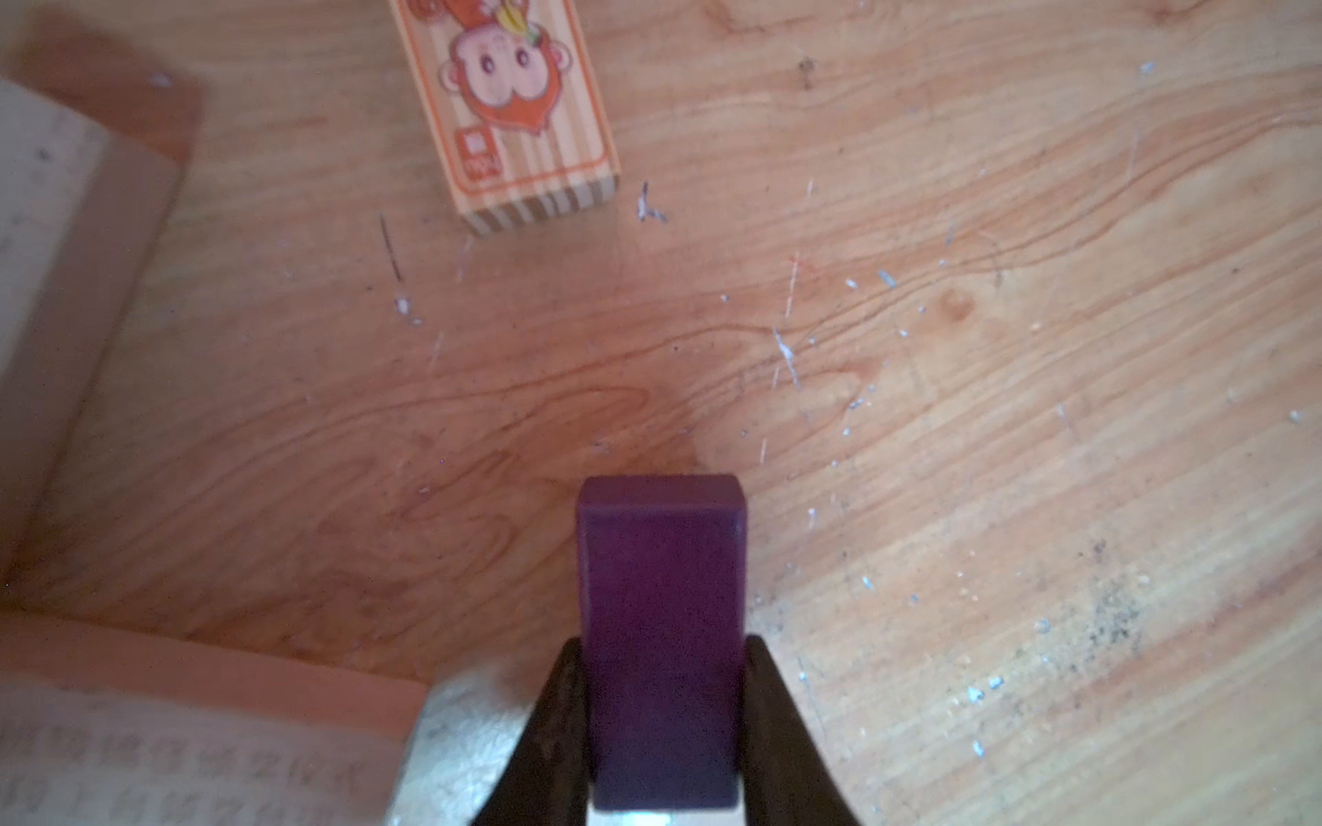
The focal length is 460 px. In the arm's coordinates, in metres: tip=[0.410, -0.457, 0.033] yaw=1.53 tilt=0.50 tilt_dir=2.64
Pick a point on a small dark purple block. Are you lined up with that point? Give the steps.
Small dark purple block: pixel (661, 606)
Where the gripper would land: (669, 660)
Error right in the picture ~ -0.005 m
Error up in the picture ~ 0.017 m
Picture right, in the arm's axes = (cos(yaw), sin(yaw)) = (cos(1.53), sin(1.53)) = (0.041, 0.999)
Picture up, in the arm's axes = (-sin(yaw), cos(yaw)) = (-0.999, 0.041)
Move = error right * picture right + error up * picture up = -0.005 * (0.041, 0.999) + 0.017 * (-0.999, 0.041) = (-0.017, -0.004) m
Goal = tip + move = (0.410, -0.457) + (-0.017, -0.004) = (0.393, -0.461) m
Length of the move = sqrt((-0.017)**2 + (-0.004)**2) = 0.017 m
Lined up (within 0.02 m)? 0.017 < 0.02, so yes
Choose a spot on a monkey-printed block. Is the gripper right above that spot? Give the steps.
Monkey-printed block: pixel (514, 109)
Where the gripper would land: (669, 660)
Error right in the picture ~ -0.029 m
Error up in the picture ~ 0.098 m
Picture right, in the arm's axes = (cos(yaw), sin(yaw)) = (cos(1.53), sin(1.53)) = (0.041, 0.999)
Picture up, in the arm's axes = (-sin(yaw), cos(yaw)) = (-0.999, 0.041)
Move = error right * picture right + error up * picture up = -0.029 * (0.041, 0.999) + 0.098 * (-0.999, 0.041) = (-0.099, -0.025) m
Goal = tip + move = (0.410, -0.457) + (-0.099, -0.025) = (0.311, -0.482) m
Length of the move = sqrt((-0.099)**2 + (-0.025)**2) = 0.102 m
Lined up (within 0.02 m)? 0.102 >= 0.02, so no
